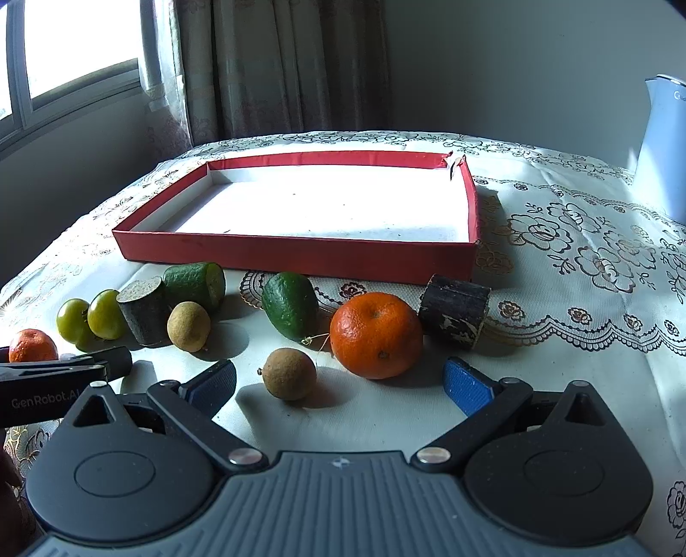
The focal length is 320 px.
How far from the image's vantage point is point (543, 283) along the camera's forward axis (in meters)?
0.199

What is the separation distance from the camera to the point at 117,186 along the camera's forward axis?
68.6 cm

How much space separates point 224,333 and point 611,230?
0.380 meters

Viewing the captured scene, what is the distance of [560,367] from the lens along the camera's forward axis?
0.469 feet

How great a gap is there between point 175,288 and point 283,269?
0.076 m

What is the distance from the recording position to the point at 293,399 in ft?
0.462

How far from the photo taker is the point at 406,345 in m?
0.139

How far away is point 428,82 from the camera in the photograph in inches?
39.27

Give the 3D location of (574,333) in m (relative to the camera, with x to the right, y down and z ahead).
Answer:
(0.145, 0.029, 0.158)

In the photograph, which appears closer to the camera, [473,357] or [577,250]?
[473,357]

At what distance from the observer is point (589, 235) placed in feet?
0.796

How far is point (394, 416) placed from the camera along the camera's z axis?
137 mm

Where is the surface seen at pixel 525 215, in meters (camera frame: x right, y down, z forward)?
(0.186, -0.070, 0.277)

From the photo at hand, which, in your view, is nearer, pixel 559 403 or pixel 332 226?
pixel 559 403

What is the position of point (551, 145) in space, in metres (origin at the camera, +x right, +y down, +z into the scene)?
(0.739, -0.490, 0.859)

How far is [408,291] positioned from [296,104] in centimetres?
83.0

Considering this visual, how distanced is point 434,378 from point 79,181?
2.967ft

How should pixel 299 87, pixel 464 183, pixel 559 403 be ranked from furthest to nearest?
pixel 299 87
pixel 464 183
pixel 559 403

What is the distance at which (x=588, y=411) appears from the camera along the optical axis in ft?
0.212

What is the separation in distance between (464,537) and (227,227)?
299 mm

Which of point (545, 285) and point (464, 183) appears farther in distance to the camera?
point (464, 183)

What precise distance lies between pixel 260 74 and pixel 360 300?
80.9 cm

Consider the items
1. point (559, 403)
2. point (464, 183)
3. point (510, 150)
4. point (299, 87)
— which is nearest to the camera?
point (559, 403)
